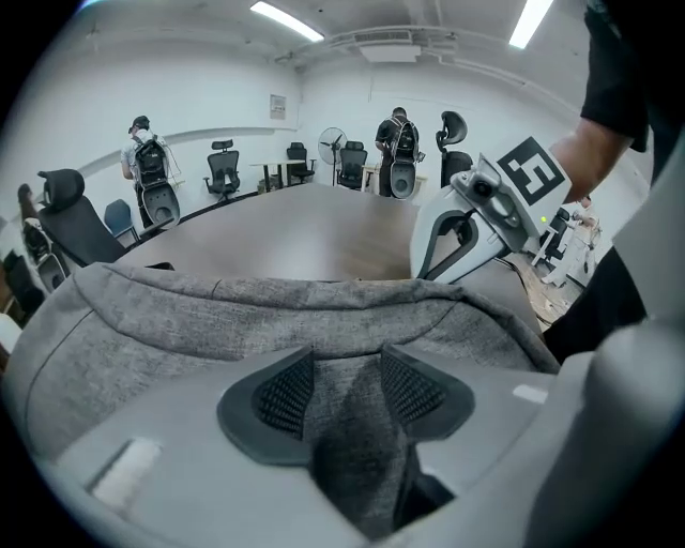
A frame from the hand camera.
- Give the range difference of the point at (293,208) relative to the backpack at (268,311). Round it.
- The difference in camera distance, the point at (293,208) minus the backpack at (268,311), is 31 cm.
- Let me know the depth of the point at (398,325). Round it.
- Looking through the camera, the point at (398,325) is about 12 cm away.
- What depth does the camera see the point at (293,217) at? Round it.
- As far as I can tell, the point at (293,217) is 37 cm from the camera.
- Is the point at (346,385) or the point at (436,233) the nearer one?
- The nearer to the camera, of the point at (346,385) and the point at (436,233), is the point at (346,385).
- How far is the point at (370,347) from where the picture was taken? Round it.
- In camera coordinates, the point at (370,347) has a depth of 11 cm.
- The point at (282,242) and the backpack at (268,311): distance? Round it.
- The direct distance between the point at (282,242) and the backpack at (268,311) works out to 19 cm.
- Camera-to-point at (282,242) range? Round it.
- The camera is separated from the point at (282,242) by 28 cm.
